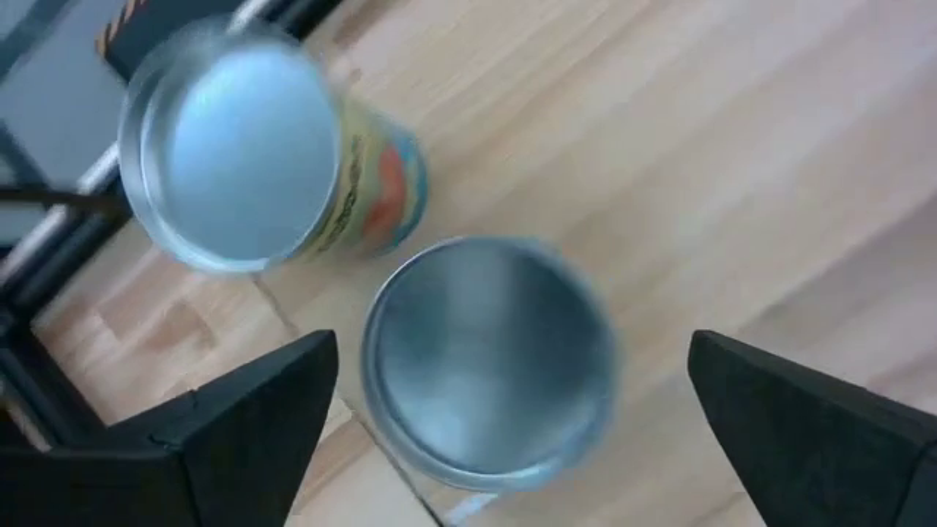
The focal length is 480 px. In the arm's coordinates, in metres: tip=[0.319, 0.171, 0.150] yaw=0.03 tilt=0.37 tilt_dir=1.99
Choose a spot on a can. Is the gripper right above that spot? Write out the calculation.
Can: at (486, 360)
Going straight down, the gripper lands at: (520, 339)
Offset right in the picture ≈ -0.009 m
Offset up in the picture ≈ -0.007 m
Picture right, in the arm's axes = (cos(yaw), sin(yaw)) = (cos(0.03), sin(0.03)) = (1.000, 0.030)
Picture up, in the arm's axes = (-sin(yaw), cos(yaw)) = (-0.030, 1.000)
Move = offset right · picture right + offset up · picture up = -0.009 · (1.000, 0.030) + (-0.007) · (-0.030, 1.000) = (-0.009, -0.007) m
New position = tip + move = (0.319, 0.171) + (-0.009, -0.007) = (0.310, 0.164) m
Distance to move = √((-0.009)² + (-0.007)²) = 0.011 m
Lined up (within 0.02 m)? 0.011 < 0.02, so yes
